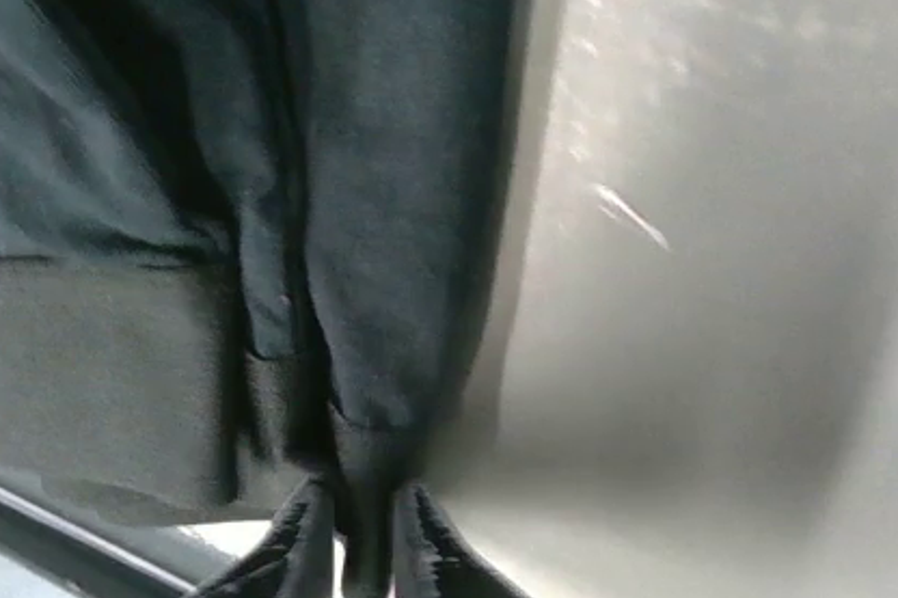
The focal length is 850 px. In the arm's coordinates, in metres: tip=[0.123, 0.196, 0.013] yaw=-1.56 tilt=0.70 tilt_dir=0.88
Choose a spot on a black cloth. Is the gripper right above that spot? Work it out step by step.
Black cloth: at (182, 91)
Where the gripper would land: (365, 493)
Offset right in the image ~ -0.020 m
Offset up in the image ~ 0.067 m
Image right, in the arm's axes = (cos(yaw), sin(yaw)) = (cos(-1.56), sin(-1.56)) = (0.011, -1.000)
Image up, in the arm's axes = (-sin(yaw), cos(yaw)) = (1.000, 0.011)
Move = offset right * image right + offset up * image up = -0.020 * (0.011, -1.000) + 0.067 * (1.000, 0.011) = (0.067, 0.021) m
New position = tip + move = (0.123, 0.196) + (0.067, 0.021) = (0.190, 0.217) m
Length of the move = sqrt(0.067**2 + 0.021**2) = 0.070 m
Lined up (within 0.02 m)? 0.070 >= 0.02, so no
